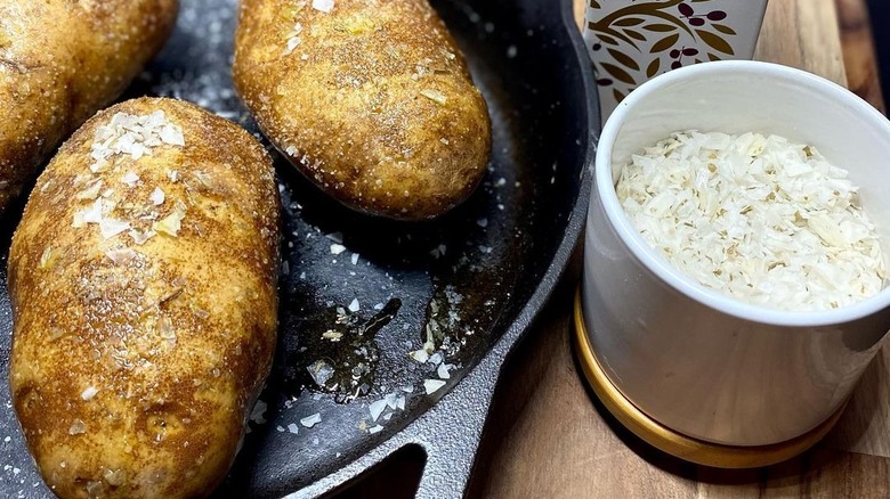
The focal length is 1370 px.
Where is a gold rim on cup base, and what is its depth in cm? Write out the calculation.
Location: (674, 438)
Edges: (579, 362), (789, 458)
Size in pixels = √((789 − 579)² + (458 − 362)²) = 231 px
True size ≈ 7.0 cm
Depth = focal length × true size / size in pixels = 1370 × 7.0 / 231 = 41.5 cm
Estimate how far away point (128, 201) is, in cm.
40.5
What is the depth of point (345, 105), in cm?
44.1
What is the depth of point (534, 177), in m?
0.478
